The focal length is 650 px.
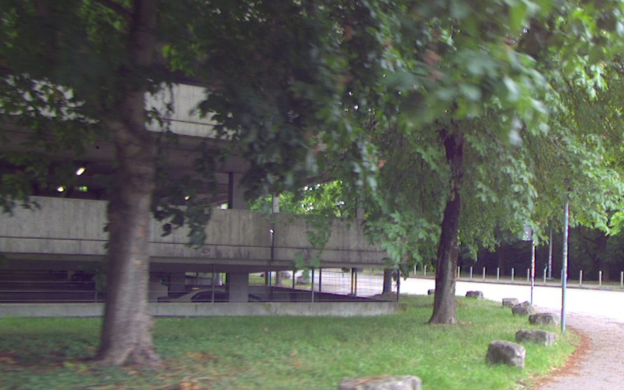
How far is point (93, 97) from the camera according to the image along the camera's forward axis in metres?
6.56

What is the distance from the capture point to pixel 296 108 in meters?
6.13

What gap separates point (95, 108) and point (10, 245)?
8.90 metres

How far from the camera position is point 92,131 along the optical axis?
1536 cm

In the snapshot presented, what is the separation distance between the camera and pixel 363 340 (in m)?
9.64

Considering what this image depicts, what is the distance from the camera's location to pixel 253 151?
8.55 meters

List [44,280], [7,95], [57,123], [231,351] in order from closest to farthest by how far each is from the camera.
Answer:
[231,351], [7,95], [57,123], [44,280]

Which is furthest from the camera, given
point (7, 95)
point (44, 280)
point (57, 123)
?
point (44, 280)

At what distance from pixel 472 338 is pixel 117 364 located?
5.40 m

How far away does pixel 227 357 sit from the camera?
24.6ft

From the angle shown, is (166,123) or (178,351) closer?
(178,351)

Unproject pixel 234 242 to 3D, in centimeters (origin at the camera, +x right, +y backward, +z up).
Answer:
(-192, -1627, -115)

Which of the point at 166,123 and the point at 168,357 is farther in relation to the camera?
the point at 166,123

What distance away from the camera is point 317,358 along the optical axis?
309 inches

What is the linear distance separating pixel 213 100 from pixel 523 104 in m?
3.50

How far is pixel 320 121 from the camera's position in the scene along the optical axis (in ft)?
18.7

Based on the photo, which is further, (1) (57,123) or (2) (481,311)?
(2) (481,311)

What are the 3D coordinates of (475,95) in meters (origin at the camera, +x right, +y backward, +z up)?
(0.80, -3.19, 0.47)

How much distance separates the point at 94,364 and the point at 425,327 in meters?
6.62

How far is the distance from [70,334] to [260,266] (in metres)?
10.2

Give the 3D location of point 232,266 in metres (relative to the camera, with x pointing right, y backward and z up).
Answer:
(-2.28, -18.87, -2.01)

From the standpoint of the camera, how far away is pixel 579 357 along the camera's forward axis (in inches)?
363

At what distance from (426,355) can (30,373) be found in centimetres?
452
